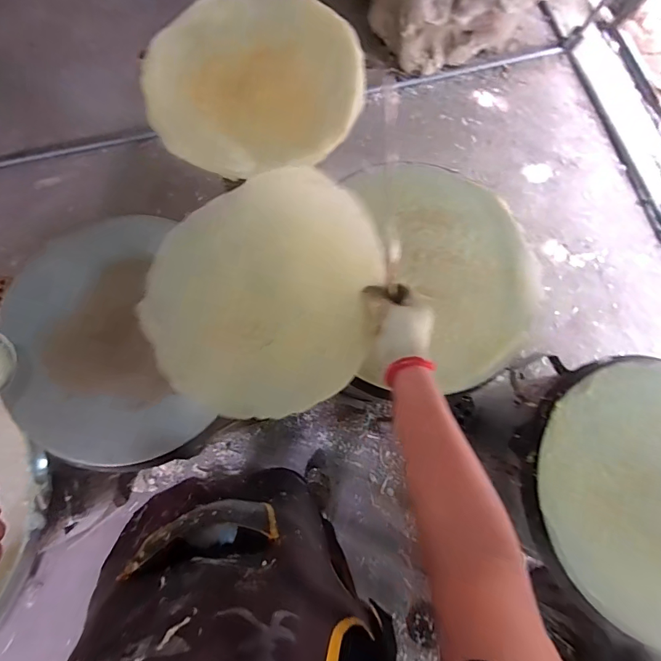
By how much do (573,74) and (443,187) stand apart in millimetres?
1590

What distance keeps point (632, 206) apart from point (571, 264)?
354 millimetres

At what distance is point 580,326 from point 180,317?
1509mm

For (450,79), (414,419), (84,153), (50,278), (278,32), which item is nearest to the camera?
(414,419)

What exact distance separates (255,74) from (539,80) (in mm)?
1604

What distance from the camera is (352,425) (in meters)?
1.399

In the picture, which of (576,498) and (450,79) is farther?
(450,79)

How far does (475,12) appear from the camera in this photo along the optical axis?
1.649 metres

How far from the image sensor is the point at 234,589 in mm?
343

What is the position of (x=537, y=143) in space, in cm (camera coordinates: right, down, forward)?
(85.7, -78.8, 177.2)

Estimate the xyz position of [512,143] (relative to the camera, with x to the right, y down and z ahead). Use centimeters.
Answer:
(75.6, -79.0, 177.3)

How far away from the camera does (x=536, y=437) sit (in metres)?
0.662

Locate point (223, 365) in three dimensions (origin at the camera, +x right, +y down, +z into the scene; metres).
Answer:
(-0.166, 0.053, 0.618)

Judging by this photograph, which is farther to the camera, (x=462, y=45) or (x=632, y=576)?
(x=462, y=45)

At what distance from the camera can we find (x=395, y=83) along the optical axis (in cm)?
175.8

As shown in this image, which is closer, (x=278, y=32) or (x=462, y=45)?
(x=278, y=32)

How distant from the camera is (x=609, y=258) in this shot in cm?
165.8

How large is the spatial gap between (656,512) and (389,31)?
1.892 m

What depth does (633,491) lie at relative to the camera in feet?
2.118

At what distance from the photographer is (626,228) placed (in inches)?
65.92

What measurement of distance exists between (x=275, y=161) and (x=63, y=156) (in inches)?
59.14

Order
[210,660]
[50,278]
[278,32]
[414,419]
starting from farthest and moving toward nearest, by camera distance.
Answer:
[278,32] > [50,278] > [414,419] > [210,660]

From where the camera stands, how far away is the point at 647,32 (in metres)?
1.961
